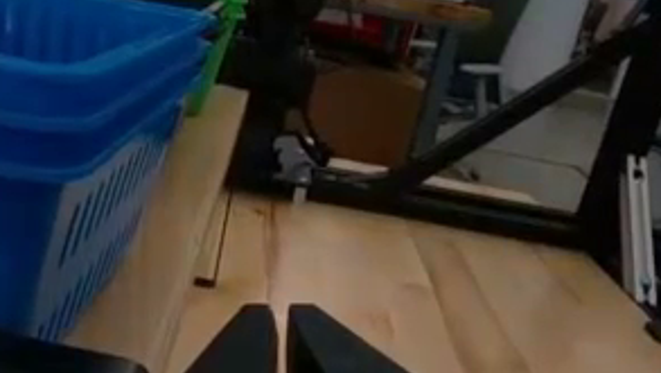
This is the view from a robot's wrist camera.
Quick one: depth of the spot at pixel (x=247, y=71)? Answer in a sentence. In camera coordinates, the spot at pixel (x=247, y=71) has a depth of 71.7 centimeters.
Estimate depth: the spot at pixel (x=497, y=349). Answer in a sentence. The picture puts the spot at pixel (x=497, y=349) at a depth of 54.1 centimeters.
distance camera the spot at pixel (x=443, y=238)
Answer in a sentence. The distance between the lens and the spot at pixel (x=443, y=238) is 74.5 centimeters.
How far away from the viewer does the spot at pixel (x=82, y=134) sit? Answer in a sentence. The spot at pixel (x=82, y=134) appears at a camera distance of 11.6 centimeters.
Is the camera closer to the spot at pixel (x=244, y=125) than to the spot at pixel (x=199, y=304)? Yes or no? No.
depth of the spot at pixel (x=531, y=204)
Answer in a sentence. Along the camera's viewing axis, the spot at pixel (x=531, y=204) is 84.6 centimeters out.
